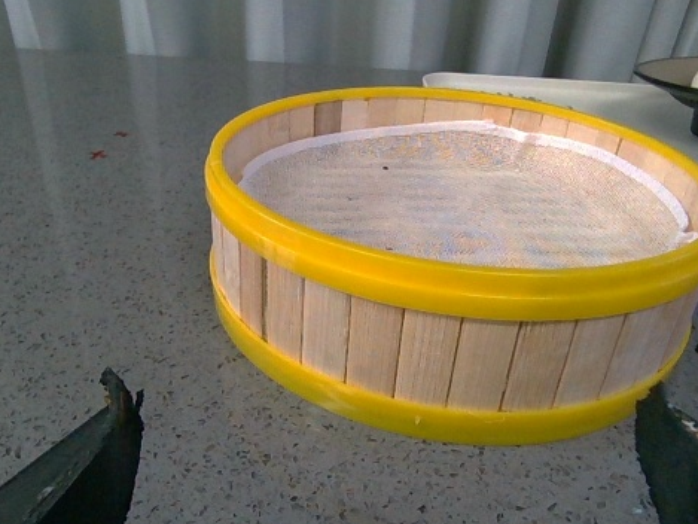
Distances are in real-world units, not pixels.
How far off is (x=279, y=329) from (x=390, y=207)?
4.59 inches

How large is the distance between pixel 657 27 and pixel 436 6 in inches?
9.90

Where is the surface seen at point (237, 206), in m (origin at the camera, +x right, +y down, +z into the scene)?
(-0.040, -0.020, 0.211)

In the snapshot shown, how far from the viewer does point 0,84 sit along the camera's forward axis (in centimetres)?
58.4

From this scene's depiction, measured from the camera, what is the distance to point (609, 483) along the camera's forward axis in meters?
0.19

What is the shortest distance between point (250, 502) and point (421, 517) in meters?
0.05

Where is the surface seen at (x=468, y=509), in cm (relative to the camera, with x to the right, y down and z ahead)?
(3.7, 7.7, 18.0)

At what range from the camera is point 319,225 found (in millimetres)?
280

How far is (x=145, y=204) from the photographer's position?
35.5 centimetres

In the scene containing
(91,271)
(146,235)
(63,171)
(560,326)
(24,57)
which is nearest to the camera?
(560,326)

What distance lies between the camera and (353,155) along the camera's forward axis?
1.144 ft

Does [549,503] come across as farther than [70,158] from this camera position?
No

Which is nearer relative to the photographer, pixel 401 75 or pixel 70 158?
pixel 70 158

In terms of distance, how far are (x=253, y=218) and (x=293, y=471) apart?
0.279 feet

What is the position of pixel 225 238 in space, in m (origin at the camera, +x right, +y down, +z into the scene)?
(-0.047, -0.009, 0.224)

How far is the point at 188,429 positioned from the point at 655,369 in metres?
0.17

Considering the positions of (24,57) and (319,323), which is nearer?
(319,323)

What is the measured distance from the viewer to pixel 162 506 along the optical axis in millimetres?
173

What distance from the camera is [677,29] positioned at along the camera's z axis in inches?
27.53

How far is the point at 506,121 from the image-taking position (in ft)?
1.18

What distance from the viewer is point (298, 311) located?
0.661 ft

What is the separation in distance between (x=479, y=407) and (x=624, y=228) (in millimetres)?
146

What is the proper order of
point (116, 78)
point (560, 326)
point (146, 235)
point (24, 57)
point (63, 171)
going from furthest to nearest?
point (24, 57)
point (116, 78)
point (63, 171)
point (146, 235)
point (560, 326)
